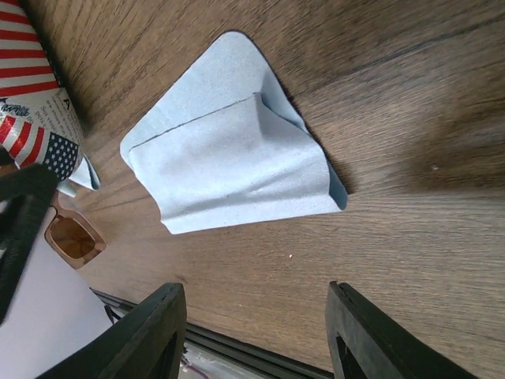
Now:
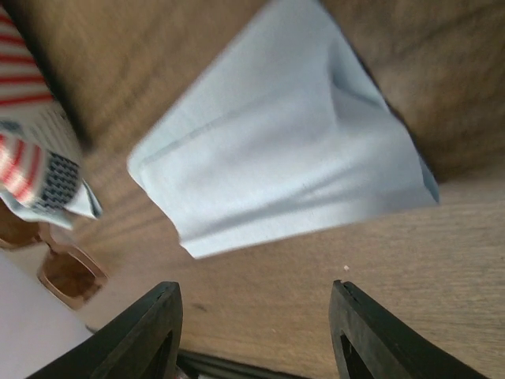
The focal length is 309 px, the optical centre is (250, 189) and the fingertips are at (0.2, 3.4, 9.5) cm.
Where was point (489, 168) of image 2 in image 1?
[382, 185]
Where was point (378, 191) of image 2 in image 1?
[303, 194]
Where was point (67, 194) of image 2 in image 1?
[67, 170]
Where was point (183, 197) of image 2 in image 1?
[163, 181]
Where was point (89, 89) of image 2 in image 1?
[89, 82]
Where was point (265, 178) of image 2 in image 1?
[222, 174]
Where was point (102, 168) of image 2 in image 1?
[100, 148]
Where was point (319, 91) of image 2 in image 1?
[256, 111]
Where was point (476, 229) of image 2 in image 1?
[380, 234]
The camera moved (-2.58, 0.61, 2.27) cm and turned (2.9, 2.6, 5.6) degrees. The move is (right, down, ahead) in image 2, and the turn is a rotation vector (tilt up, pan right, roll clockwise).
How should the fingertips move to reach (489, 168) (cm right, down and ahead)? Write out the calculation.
Same point in image 1: (382, 185)
Lens distortion: small
Without the rotation = (382, 185) rotated by (-2.9, -2.6, -5.6) degrees = (365, 189)
Disparity in x = 365 - 489 = -124 px
Pixels from centre = 365 - 250 = 115 px
Depth = (focal length · move right - pixels from centre · move ahead) / disparity = (309 · (-2.58) - 115 · 2.27) / (-124) = (-797.22 - 261.05) / (-124) = -1058.27 / (-124) = 8.5 cm
Right of the camera = (x - centre x) · depth / focal length = (489 - 250) · 8.5 / 309 = 6.6 cm
Down from the camera = (y - centre y) · depth / focal length = (168 - 189) · 8.5 / 309 = -0.6 cm
From the fingertips = (right, down, depth) - fingertips = (6.6, -0.6, 8.5) - (0.2, 3.4, 9.5) = (6.4, -4.0, -1.0) cm
If I closed now, would that point be between the fingertips? no
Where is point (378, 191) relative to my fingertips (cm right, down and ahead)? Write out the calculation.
Same point in image 1: (303, 194)
Lens distortion: small
Without the rotation = (303, 194) rotated by (-2.9, -2.6, -5.6) degrees = (290, 205)
Disparity in x = 290 - 378 = -88 px
Pixels from centre = 290 - 250 = 40 px
Depth = (focal length · move right - pixels from centre · move ahead) / disparity = (309 · (-2.58) - 40 · 2.27) / (-88) = (-797.22 - 90.8) / (-88) = -888.02 / (-88) = 10.1 cm
Right of the camera = (x - centre x) · depth / focal length = (378 - 250) · 10.1 / 309 = 4.2 cm
Down from the camera = (y - centre y) · depth / focal length = (191 - 189) · 10.1 / 309 = 0.1 cm
From the fingertips = (right, down, depth) - fingertips = (4.2, 0.1, 10.1) - (0.2, 3.4, 9.5) = (4.0, -3.3, 0.6) cm
If I closed now, would that point be between the fingertips? no
